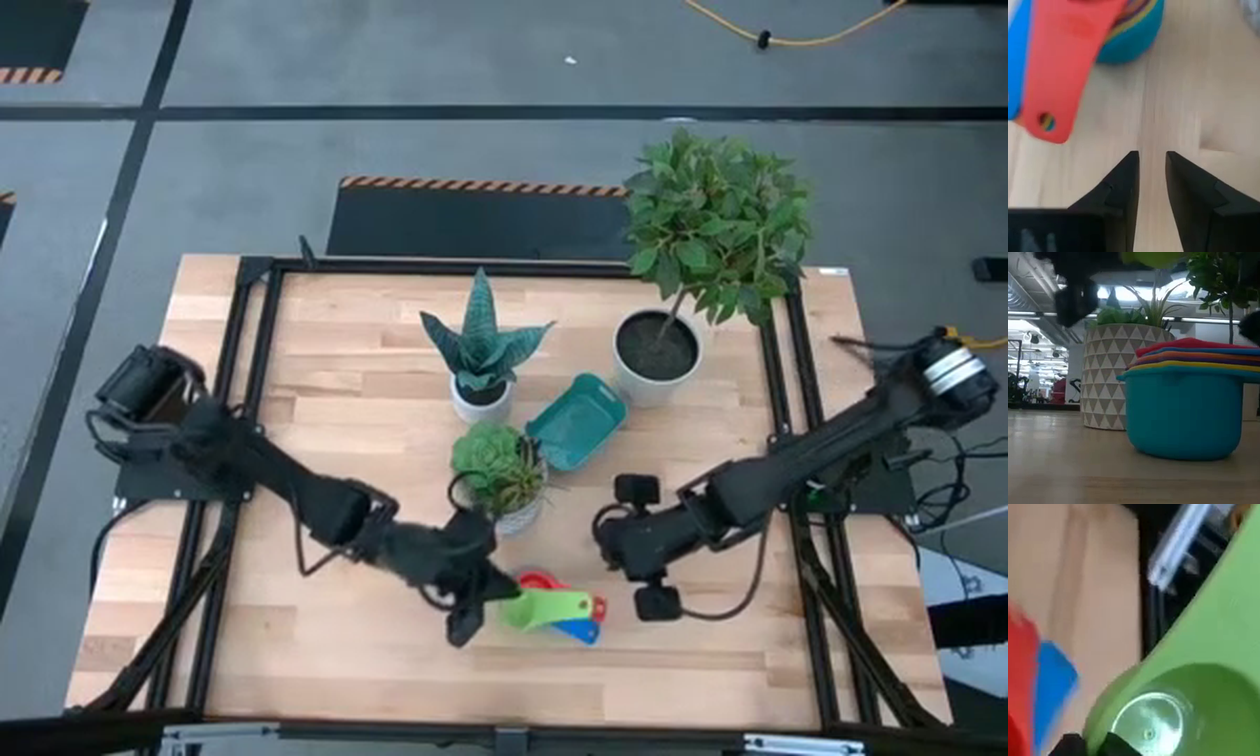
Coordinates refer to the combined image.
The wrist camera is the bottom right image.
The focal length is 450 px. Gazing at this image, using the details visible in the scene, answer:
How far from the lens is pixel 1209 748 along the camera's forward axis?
0.434ft

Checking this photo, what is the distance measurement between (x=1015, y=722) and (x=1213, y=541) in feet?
1.550

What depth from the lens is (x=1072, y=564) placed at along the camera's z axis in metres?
0.406

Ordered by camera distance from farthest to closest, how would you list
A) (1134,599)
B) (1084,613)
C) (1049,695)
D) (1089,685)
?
(1134,599), (1084,613), (1089,685), (1049,695)

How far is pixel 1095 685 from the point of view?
0.340 m

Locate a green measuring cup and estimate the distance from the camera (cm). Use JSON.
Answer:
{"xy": [1235, 682], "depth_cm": 12.7}

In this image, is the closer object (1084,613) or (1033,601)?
(1033,601)

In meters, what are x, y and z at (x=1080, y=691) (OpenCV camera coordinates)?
(-0.040, 0.045, 0.324)

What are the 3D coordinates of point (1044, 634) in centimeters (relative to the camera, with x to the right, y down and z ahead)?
(-6.7, 0.3, 33.1)

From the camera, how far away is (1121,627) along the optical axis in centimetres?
40.6

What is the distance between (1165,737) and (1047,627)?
226 millimetres

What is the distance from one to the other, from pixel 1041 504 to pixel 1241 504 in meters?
0.870

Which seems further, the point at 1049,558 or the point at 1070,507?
the point at 1070,507

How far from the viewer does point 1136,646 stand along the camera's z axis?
40.7 centimetres

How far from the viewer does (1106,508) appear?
51.1 centimetres

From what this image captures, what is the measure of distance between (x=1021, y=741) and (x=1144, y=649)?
0.812 feet

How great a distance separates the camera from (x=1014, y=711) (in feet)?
0.601

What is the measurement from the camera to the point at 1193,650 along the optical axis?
119mm
